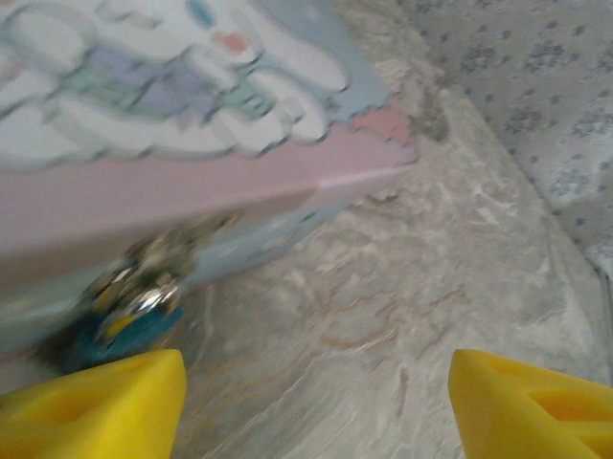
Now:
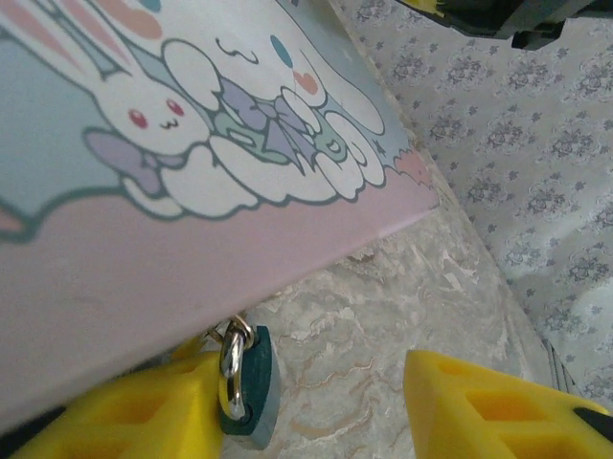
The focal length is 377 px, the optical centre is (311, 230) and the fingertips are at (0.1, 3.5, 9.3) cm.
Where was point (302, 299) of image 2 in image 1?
[326, 238]
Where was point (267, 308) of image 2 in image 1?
[294, 246]
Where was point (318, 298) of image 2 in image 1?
[341, 237]
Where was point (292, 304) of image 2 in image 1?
[317, 242]
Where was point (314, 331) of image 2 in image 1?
[339, 264]
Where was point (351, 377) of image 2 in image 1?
[376, 301]
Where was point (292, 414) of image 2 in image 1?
[322, 331]
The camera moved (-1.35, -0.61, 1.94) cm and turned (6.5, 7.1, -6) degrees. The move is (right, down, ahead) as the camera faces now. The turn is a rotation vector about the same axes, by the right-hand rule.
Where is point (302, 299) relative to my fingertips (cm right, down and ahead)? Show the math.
Same point in image 1: (326, 238)
Lens distortion: small
With the camera's turn undone = (326, 238) rotated by (-6.5, -7.1, 6) degrees = (276, 280)
Parallax in x = 276 - 302 = -26 px
Pixels from centre = 276 - 311 = -35 px
Depth = (focal length * move right - pixels from centre * move ahead) / parallax = (377 * (-1.35) - (-35) * 1.94) / (-26) = (-508.95 - (-67.9)) / (-26) = -441.05 / (-26) = 17.0 cm
Right of the camera = (x - centre x) * depth / focal length = (302 - 311) * 17.0 / 377 = -0.4 cm
Down from the camera = (y - centre y) * depth / focal length = (299 - 230) * 17.0 / 377 = 3.1 cm
Offset = (right, down, depth) - fingertips = (-0.4, 3.1, 17.0) - (0.1, 3.5, 9.3) = (-0.5, -0.4, 7.7) cm
Would the fingertips close on that exact spot? no
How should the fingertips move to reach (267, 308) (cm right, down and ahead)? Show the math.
Same point in image 1: (294, 246)
Lens distortion: small
With the camera's turn undone = (294, 246) rotated by (-6.5, -7.1, 6) degrees = (242, 285)
Parallax in x = 242 - 267 = -25 px
Pixels from centre = 242 - 311 = -69 px
Depth = (focal length * move right - pixels from centre * move ahead) / parallax = (377 * (-1.35) - (-69) * 1.94) / (-25) = (-508.95 - (-133.86)) / (-25) = -375.09 / (-25) = 15.0 cm
Right of the camera = (x - centre x) * depth / focal length = (267 - 311) * 15.0 / 377 = -1.8 cm
Down from the camera = (y - centre y) * depth / focal length = (308 - 230) * 15.0 / 377 = 3.1 cm
Offset = (right, down, depth) - fingertips = (-1.8, 3.1, 15.0) - (0.1, 3.5, 9.3) = (-1.9, -0.4, 5.7) cm
Would the fingertips close on that exact spot? no
